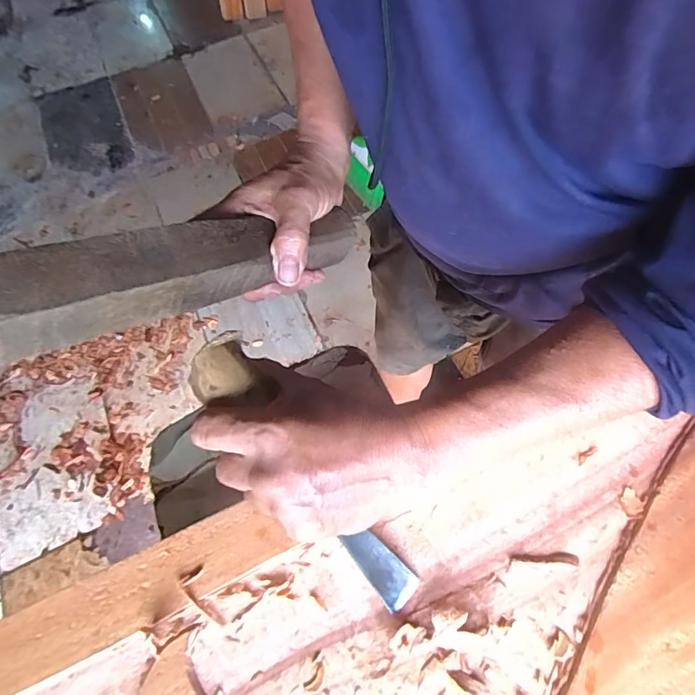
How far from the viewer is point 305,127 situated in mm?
390

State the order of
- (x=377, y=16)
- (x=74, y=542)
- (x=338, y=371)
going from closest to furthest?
(x=377, y=16) → (x=338, y=371) → (x=74, y=542)

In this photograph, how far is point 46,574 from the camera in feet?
4.143

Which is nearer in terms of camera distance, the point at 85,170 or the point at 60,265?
the point at 60,265

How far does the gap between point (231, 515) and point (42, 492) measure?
1.254 m

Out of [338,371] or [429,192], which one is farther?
[338,371]

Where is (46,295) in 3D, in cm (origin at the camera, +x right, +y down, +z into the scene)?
(-15.8, -3.0, 27.2)

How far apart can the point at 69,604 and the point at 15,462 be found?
127.0 cm

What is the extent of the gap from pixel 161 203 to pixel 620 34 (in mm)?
1817

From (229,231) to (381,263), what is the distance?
322 mm

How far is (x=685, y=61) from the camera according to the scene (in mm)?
154

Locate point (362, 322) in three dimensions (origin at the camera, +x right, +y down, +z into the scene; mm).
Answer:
(57, -84, 1429)

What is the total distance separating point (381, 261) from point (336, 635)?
440 millimetres

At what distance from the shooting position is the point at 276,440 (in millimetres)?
276

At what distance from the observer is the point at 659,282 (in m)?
0.255

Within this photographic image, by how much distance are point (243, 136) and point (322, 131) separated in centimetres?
162.3

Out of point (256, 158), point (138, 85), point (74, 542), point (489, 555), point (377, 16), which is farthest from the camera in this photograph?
point (138, 85)

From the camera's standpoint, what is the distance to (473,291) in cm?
45.2

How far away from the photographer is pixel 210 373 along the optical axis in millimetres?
310

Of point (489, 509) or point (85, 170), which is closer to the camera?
point (489, 509)

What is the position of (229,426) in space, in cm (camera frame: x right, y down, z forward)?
(-6.5, 4.4, 28.9)

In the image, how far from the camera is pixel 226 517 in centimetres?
34.5

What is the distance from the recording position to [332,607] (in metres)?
0.319
